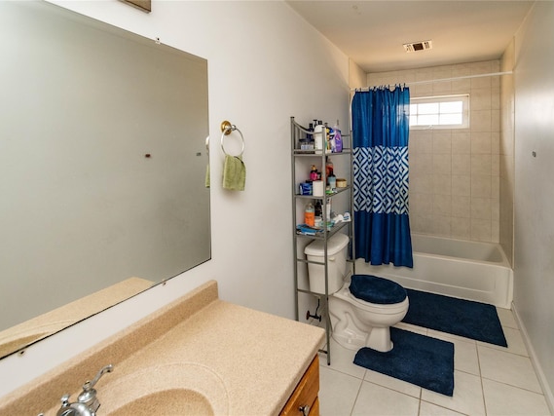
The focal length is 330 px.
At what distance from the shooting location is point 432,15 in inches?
91.9

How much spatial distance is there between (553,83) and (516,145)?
116 centimetres

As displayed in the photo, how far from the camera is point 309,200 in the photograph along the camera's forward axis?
7.83ft

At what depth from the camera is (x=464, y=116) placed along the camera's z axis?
3.71m

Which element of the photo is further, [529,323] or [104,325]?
[529,323]

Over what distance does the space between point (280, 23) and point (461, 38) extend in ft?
5.85

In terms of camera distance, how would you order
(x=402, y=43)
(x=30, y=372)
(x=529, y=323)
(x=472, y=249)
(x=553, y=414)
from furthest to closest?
(x=472, y=249) > (x=402, y=43) > (x=529, y=323) > (x=553, y=414) > (x=30, y=372)

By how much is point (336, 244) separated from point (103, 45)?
6.02ft

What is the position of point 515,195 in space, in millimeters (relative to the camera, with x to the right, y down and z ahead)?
(2060, -109, 2823)

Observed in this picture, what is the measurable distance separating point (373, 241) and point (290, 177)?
5.09 ft

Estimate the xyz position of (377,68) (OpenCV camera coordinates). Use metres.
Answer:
(1.17, -1.62, 3.80)

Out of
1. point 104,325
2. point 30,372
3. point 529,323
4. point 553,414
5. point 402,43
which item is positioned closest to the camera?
point 30,372

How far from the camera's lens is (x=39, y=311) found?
897 mm

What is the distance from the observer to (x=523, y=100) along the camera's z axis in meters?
2.49

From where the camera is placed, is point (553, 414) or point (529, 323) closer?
point (553, 414)

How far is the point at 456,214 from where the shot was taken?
12.6ft

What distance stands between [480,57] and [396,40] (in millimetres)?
1288

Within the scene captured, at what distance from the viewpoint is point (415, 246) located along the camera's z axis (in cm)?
395

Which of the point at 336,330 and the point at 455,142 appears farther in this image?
the point at 455,142

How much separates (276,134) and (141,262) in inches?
44.7

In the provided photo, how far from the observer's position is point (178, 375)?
0.99 metres

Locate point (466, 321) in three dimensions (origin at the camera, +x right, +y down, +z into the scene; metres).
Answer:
(1.59, 0.95, 2.74)

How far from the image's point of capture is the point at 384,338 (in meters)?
2.34
